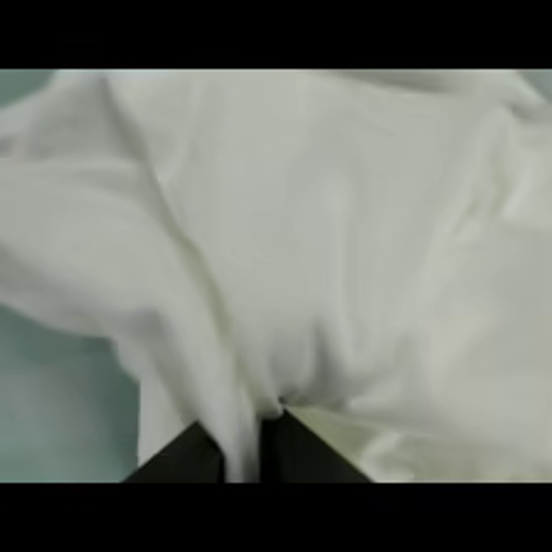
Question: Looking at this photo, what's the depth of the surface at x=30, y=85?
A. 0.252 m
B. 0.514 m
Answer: A

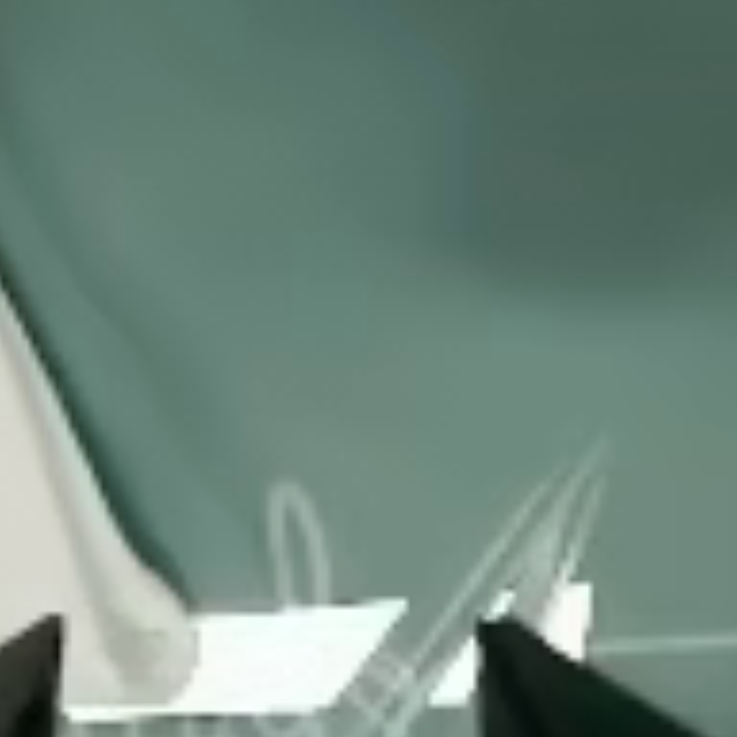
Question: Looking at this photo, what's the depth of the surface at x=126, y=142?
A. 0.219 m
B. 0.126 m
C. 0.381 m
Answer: A

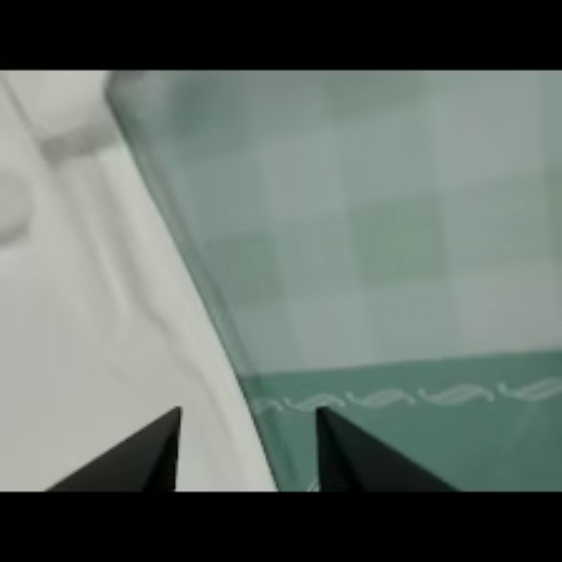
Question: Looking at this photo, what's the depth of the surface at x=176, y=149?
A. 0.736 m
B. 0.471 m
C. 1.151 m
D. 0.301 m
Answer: D

